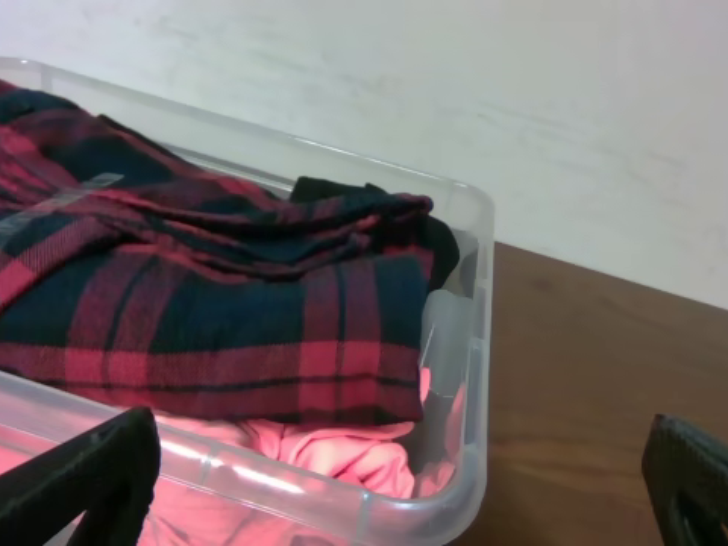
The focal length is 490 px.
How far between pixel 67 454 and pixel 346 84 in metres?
0.555

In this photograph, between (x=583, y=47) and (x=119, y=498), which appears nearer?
(x=119, y=498)

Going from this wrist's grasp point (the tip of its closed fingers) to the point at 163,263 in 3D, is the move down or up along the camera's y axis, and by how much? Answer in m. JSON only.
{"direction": "up", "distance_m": 0.038}

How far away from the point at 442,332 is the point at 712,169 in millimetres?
460

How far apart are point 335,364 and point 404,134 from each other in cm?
45.7

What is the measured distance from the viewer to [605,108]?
1.696ft

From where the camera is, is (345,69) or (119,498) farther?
(345,69)

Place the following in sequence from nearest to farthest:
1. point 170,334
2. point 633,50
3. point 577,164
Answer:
1. point 170,334
2. point 633,50
3. point 577,164

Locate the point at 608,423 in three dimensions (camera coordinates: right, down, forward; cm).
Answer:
(18.9, 11.6, 36.5)

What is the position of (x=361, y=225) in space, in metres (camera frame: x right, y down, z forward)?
(-0.001, -0.025, 0.260)

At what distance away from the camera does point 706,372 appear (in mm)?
450

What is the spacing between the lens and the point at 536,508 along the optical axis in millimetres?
292

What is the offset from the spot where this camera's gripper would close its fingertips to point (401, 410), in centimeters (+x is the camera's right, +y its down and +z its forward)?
(0.7, 1.5, 8.4)

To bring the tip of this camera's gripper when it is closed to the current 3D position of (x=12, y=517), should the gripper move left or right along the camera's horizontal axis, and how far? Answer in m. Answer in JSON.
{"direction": "left", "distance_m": 0.051}

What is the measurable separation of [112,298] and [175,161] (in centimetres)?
14.4

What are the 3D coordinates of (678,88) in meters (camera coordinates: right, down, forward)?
(0.332, -0.195, 0.491)

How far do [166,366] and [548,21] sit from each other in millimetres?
508

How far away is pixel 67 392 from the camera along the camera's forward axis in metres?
0.181

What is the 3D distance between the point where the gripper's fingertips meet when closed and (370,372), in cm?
8.1

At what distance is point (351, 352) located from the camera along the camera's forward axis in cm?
17.6

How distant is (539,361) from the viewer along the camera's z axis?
1.376 ft

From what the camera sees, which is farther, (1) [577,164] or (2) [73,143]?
(1) [577,164]

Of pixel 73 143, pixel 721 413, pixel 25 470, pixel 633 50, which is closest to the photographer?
pixel 25 470

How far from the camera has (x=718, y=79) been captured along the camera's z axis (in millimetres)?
479

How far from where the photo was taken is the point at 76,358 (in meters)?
0.175

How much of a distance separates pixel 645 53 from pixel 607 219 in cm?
18.3

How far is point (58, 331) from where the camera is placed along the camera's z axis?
175mm
